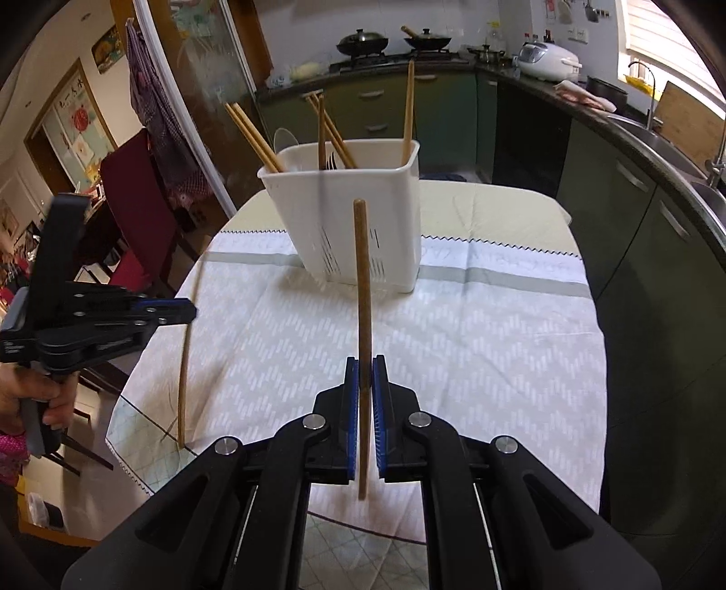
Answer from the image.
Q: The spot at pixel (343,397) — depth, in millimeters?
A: 95 millimeters
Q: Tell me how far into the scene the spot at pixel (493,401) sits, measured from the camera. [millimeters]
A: 224 millimeters
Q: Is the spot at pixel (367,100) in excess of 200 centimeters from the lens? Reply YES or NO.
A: NO
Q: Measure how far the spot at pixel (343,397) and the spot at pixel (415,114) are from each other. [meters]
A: 1.728 meters
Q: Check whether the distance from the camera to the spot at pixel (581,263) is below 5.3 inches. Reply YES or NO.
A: NO
